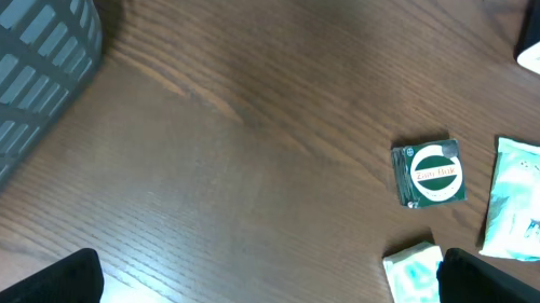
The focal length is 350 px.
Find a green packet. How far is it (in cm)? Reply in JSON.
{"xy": [429, 171], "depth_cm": 34.4}
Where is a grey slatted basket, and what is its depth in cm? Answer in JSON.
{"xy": [11, 25], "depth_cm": 18.2}
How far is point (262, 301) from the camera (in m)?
0.33
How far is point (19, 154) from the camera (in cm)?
29.6
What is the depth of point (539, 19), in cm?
39.2
